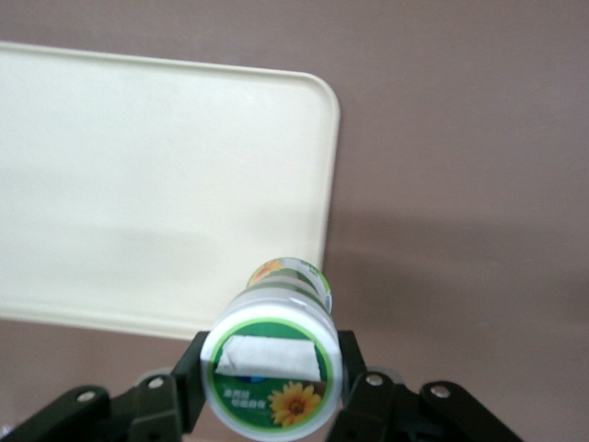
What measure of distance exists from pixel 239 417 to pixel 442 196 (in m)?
0.28

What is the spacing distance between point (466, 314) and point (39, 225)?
0.44 metres

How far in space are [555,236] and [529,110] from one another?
124 mm

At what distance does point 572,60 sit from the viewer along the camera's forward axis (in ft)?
1.00

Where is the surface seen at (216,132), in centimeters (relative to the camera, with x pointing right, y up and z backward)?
(-7.6, 8.3, -32.8)

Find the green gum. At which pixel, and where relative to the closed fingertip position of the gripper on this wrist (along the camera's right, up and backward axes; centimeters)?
(276, 366), offset (0.2, 0.1, 2.7)

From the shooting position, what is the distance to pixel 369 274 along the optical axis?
355 millimetres

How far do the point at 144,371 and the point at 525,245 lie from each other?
41.9 centimetres

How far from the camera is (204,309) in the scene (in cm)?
36.9

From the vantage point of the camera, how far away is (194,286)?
0.36m

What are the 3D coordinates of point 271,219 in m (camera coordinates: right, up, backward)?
(-0.026, 0.002, -0.345)

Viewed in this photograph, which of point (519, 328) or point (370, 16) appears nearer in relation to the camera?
point (370, 16)

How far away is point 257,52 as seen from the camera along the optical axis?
0.31 meters

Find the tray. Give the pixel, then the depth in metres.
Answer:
(166, 184), 0.341 metres

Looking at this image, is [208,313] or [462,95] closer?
[462,95]

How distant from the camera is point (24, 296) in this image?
1.225 ft

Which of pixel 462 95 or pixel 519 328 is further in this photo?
pixel 519 328

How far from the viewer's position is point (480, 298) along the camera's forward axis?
35.6 cm

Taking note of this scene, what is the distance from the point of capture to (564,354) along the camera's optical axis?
36.7cm
